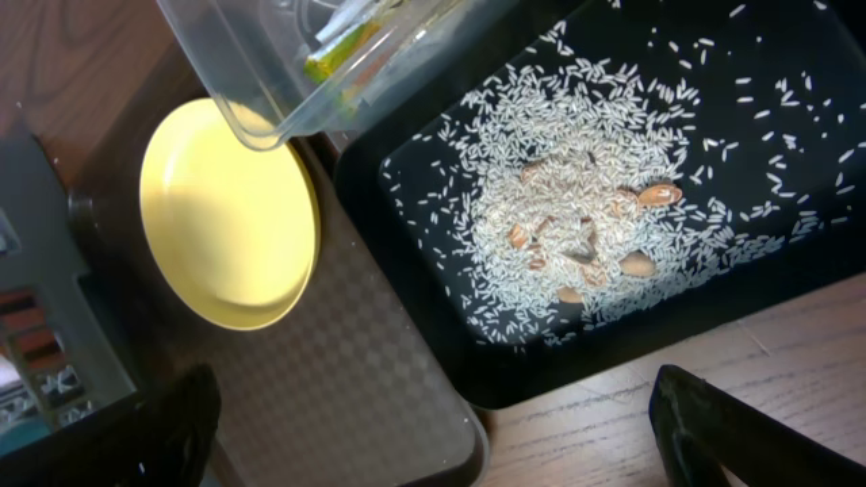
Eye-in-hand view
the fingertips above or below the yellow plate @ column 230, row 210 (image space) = below
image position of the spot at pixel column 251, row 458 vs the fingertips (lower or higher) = lower
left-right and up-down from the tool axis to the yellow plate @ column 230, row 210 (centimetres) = left 16.7; down 5.7
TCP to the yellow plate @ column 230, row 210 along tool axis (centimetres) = 26.9
